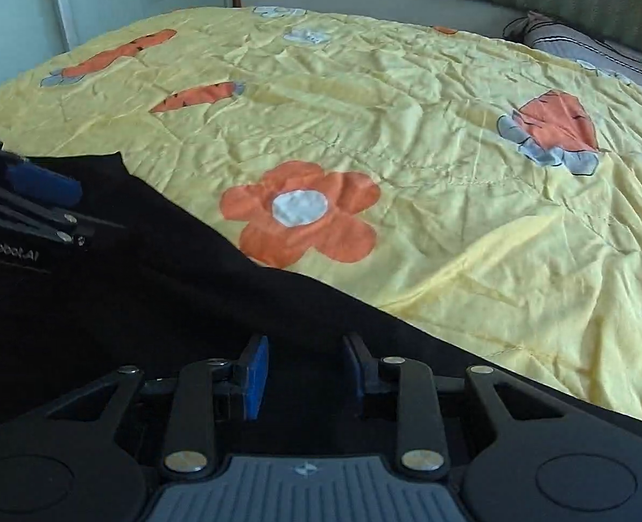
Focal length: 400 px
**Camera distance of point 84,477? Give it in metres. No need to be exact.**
0.05 m.

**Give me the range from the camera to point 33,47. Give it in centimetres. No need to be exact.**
75 cm.

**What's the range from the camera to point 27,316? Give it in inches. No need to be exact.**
7 in.

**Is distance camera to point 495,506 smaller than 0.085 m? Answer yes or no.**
Yes.

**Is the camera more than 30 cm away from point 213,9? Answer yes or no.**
Yes.

